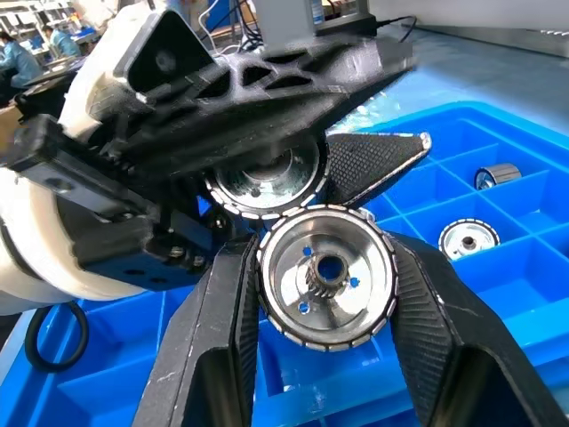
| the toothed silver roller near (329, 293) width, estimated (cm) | 3.1 |
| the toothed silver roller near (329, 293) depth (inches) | 3.3 |
